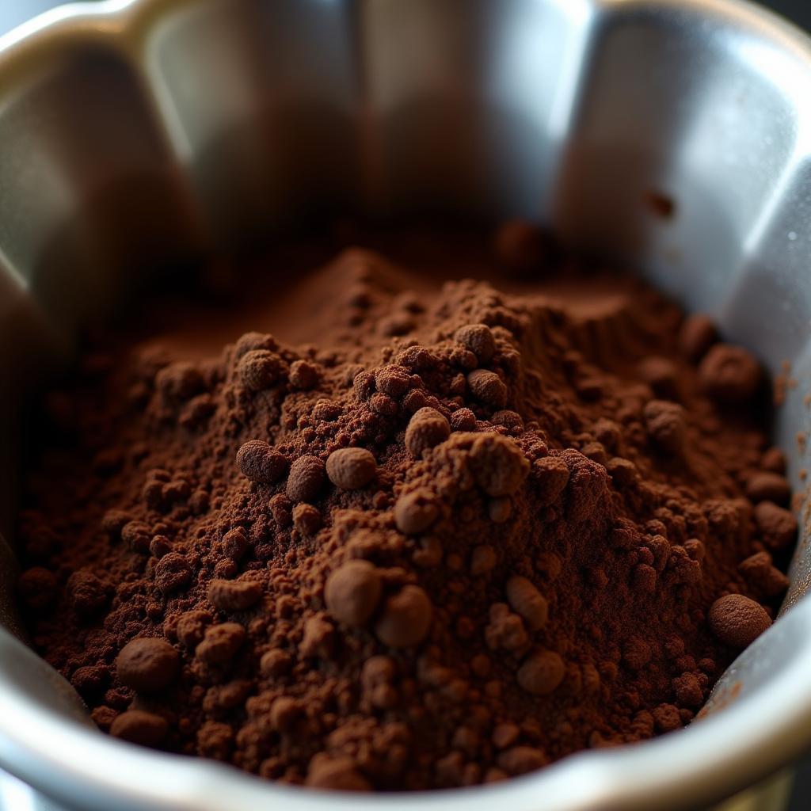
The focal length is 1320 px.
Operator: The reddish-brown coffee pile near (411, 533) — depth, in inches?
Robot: Approximately 5 inches.
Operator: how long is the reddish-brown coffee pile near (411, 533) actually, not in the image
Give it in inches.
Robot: Approximately 3 inches.
